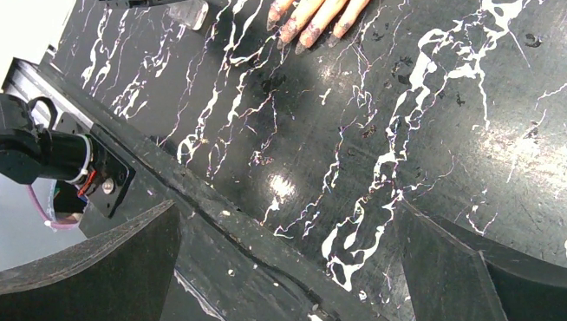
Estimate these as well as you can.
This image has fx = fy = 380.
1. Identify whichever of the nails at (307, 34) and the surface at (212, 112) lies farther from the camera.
surface at (212, 112)
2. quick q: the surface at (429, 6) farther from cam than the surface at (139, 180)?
No
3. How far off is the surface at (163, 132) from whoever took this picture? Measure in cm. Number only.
44.7
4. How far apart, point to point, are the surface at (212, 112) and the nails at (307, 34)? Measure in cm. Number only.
13.4
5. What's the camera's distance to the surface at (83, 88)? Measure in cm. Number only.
55.8
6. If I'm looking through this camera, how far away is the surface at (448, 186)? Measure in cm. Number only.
26.9
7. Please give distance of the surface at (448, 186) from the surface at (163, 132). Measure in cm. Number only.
32.0
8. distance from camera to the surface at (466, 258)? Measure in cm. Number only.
8.5
